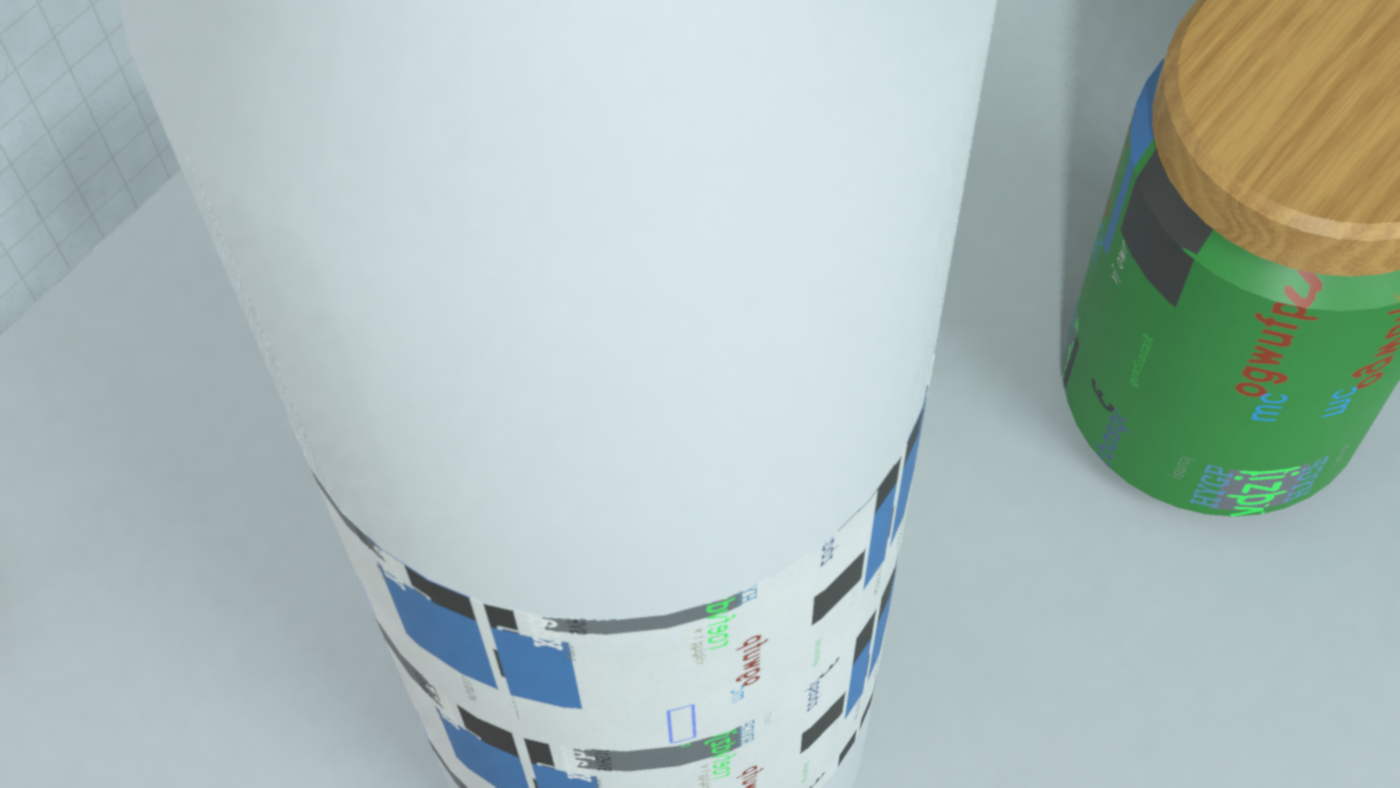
<question>What's the as-the-crow-flies distance from the spot at 549,147 to the spot at 653,94 in m?</question>
<answer>0.010 m</answer>
<question>Need to know the nearer one: the spot at 653,94 or the spot at 1041,731.</question>
<answer>The spot at 653,94</answer>
<question>what depth is the spot at 549,147 at
Give it in m.</question>
<answer>0.165 m</answer>
<question>I want to know how far the spot at 421,321 is from the spot at 1041,731. Give it in m.</question>
<answer>0.245 m</answer>
<question>What depth does the camera see the spot at 985,268 at in m?</question>
<answer>0.447 m</answer>
